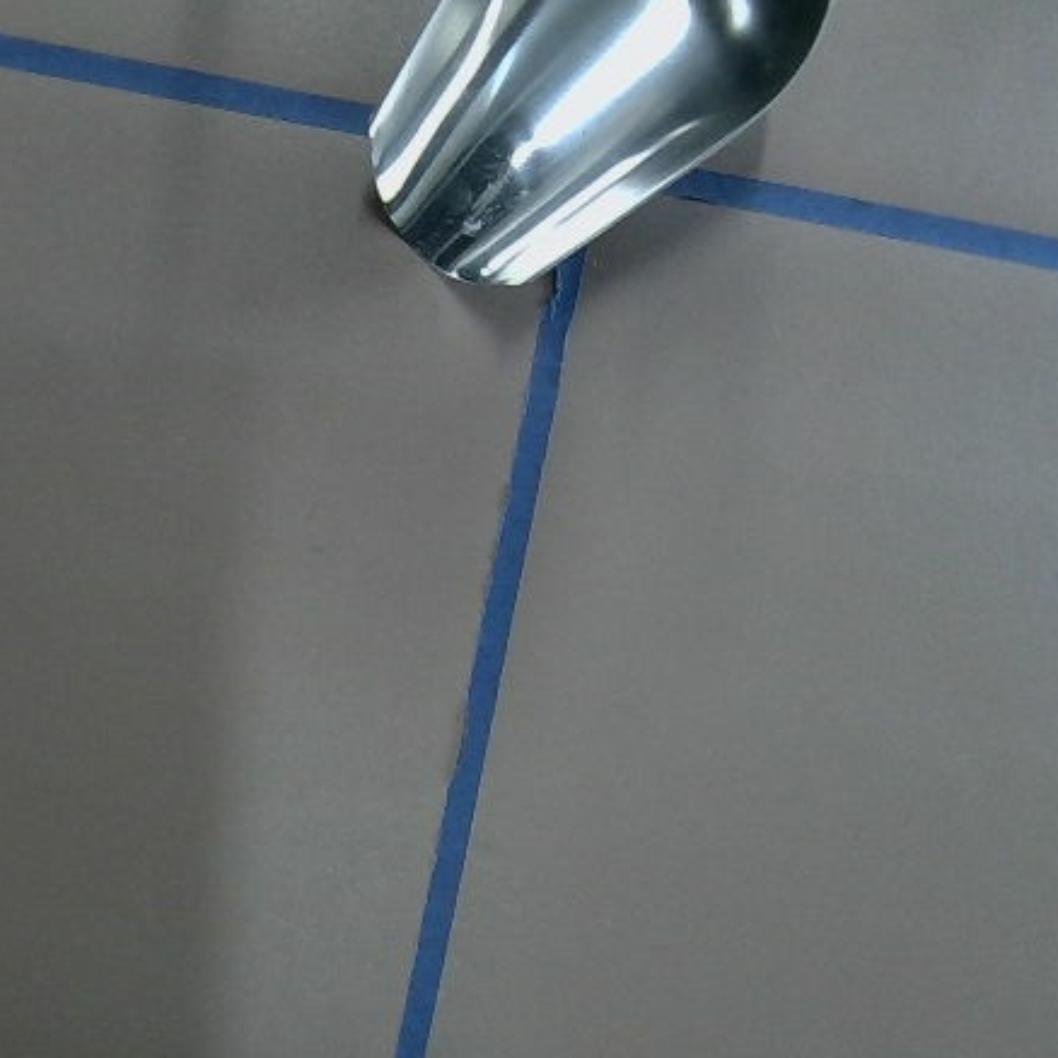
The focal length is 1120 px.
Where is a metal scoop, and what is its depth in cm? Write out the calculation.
Pixel: (564, 83)
Endpoints: (373, 120), (750, 120)
Size in the image = 750 - 373 = 377 px
Real size ≈ 11.2 cm
Depth = focal length · real size / size in the image = 1120 · 11.2 / 377 = 33.3 cm
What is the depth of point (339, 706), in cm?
37.2
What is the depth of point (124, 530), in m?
0.367
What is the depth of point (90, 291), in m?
0.361
